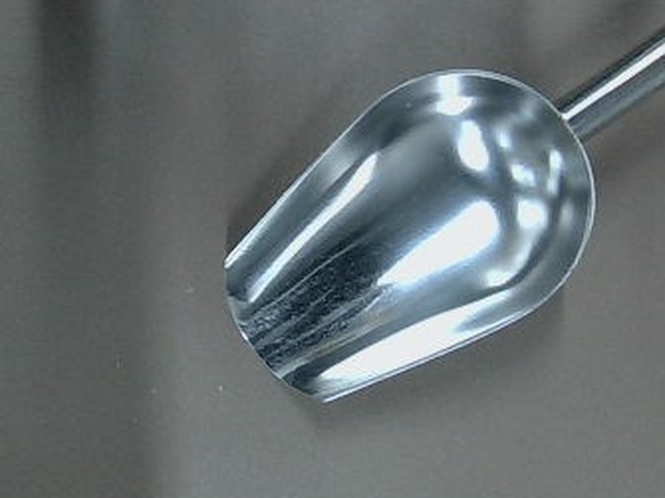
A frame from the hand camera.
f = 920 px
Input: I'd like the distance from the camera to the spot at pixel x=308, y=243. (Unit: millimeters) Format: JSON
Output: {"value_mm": 365}
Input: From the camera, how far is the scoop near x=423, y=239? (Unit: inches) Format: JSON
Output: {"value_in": 14.4}
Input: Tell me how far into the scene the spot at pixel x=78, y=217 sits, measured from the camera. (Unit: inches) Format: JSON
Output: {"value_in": 14.9}
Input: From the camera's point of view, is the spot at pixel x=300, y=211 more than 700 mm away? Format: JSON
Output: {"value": false}
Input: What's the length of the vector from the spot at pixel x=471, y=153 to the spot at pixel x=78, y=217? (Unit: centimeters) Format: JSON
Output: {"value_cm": 16.1}
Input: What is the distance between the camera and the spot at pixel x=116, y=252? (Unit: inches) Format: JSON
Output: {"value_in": 14.9}
